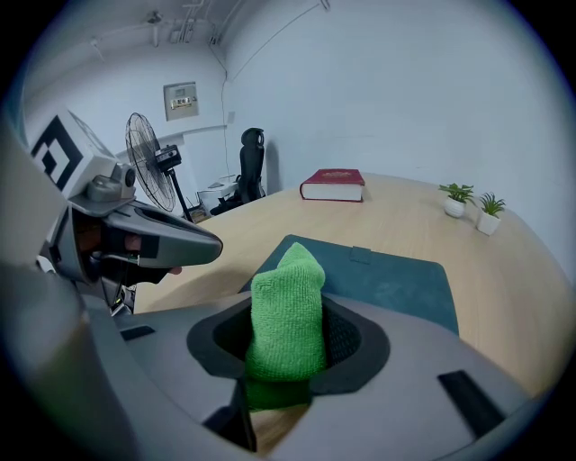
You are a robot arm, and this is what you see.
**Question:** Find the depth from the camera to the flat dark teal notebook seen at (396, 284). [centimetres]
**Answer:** 10.9 centimetres

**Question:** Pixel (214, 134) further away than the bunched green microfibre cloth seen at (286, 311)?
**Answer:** yes

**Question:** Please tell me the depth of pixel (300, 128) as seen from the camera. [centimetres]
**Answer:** 104.1 centimetres

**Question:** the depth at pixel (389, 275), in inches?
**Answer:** 4.7 inches

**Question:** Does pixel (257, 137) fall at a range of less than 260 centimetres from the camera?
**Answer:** yes

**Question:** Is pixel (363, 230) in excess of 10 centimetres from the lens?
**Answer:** yes

